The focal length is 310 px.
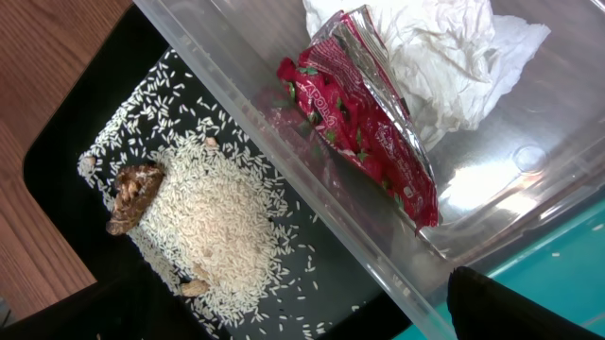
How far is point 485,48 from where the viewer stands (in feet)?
0.53

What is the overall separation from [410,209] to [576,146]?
117mm

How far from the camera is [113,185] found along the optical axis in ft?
0.88

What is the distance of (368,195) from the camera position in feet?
0.61

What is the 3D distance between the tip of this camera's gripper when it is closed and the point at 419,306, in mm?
53

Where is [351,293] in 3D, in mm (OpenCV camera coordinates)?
(35, 90, 226)

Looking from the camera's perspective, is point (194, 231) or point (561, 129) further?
point (194, 231)

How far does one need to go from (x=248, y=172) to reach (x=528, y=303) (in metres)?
0.19

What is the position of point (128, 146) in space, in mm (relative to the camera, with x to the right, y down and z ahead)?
(-150, -21, 261)

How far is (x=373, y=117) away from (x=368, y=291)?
0.428 ft

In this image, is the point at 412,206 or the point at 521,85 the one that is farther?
the point at 521,85

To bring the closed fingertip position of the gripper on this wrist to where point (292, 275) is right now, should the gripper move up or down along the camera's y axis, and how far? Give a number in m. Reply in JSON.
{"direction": "down", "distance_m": 0.046}

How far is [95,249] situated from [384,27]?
0.873 feet

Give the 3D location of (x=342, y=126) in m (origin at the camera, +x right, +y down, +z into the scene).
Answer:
(0.023, -0.026, 0.180)

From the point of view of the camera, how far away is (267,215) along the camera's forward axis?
235 mm

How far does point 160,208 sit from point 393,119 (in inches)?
7.95

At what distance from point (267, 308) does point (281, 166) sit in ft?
0.54

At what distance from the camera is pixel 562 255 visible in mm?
188

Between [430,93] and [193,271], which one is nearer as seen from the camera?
[430,93]

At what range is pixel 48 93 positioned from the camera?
28.2 cm

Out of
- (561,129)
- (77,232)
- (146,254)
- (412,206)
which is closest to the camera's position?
(412,206)

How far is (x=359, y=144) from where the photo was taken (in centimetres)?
16.7

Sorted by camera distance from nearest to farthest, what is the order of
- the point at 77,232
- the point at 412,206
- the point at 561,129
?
1. the point at 412,206
2. the point at 561,129
3. the point at 77,232

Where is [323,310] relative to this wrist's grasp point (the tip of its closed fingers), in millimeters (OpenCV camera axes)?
(16, 72, 137)

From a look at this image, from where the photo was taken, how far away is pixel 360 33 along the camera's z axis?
0.557 ft

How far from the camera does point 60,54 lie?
27.4cm

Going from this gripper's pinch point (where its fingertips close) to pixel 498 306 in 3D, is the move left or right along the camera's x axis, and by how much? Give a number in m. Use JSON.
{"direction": "right", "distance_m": 0.048}
